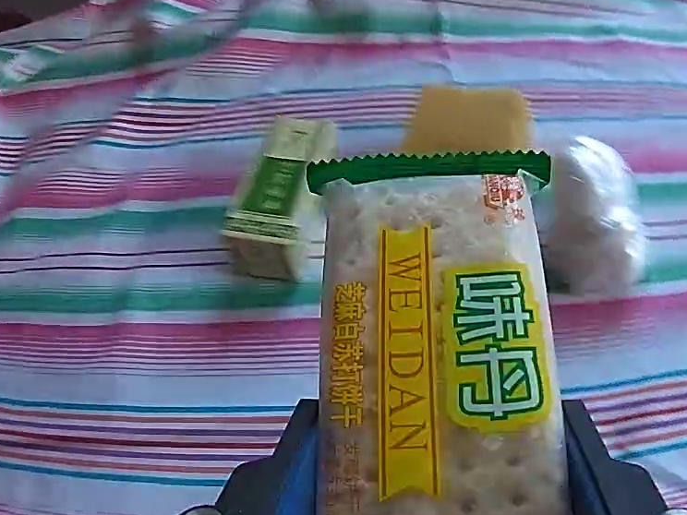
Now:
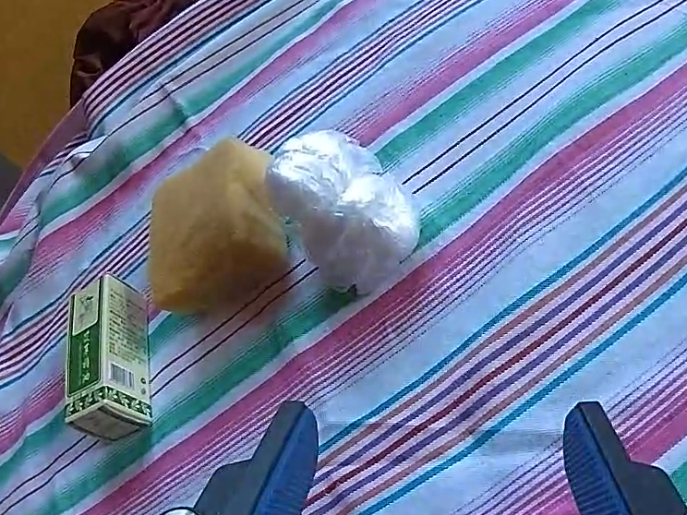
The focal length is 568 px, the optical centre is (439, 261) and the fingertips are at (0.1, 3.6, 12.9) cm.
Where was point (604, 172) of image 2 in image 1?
out of view
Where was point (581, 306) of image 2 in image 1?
out of view
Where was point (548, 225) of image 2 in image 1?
out of view
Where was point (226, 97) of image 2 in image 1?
[488, 40]
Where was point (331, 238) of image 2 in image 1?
[585, 237]
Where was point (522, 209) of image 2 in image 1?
out of view
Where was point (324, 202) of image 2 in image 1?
[599, 208]
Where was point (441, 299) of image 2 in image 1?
[634, 335]
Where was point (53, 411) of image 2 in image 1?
[173, 203]
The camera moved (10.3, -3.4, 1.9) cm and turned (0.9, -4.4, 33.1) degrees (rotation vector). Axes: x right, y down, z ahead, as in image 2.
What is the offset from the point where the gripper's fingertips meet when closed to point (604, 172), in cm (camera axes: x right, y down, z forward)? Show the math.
In image 1: out of view, so can't triangulate
Depth ≈ 20.5 cm
Right of the camera ≈ 6.2 cm
Down from the camera ≈ -3.3 cm
Offset = (right, down, depth) - fingertips = (6.2, -3.3, 20.5) - (0.1, 3.6, 12.9) = (6.1, -6.9, 7.6) cm
Between the fingers? no
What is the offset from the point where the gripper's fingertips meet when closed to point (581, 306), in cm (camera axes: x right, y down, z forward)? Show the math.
In image 1: out of view, so can't triangulate
Depth ≈ 18.4 cm
Right of the camera = (x - centre x) × depth / focal length = (581 - 439) × 18.4 / 568 = 4.6 cm
Down from the camera = (y - centre y) × depth / focal length = (306 - 261) × 18.4 / 568 = 1.5 cm
Offset = (right, down, depth) - fingertips = (4.6, 1.5, 18.4) - (0.1, 3.6, 12.9) = (4.5, -2.1, 5.5) cm
Between the fingers? no
